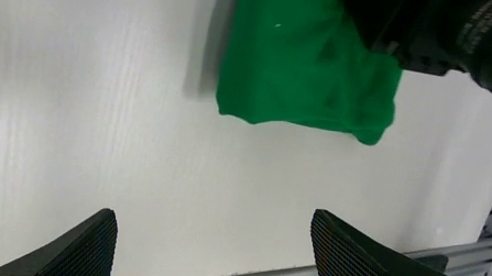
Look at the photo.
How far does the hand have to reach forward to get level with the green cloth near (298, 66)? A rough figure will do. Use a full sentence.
Ignoring sideways offset, the green cloth near (298, 66) is ahead of the fingertips along the gripper's axis by 18 cm.
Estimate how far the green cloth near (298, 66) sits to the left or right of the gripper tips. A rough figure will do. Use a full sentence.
Relative to the jaws, the side-to-side position of the green cloth near (298, 66) is 6 cm right.
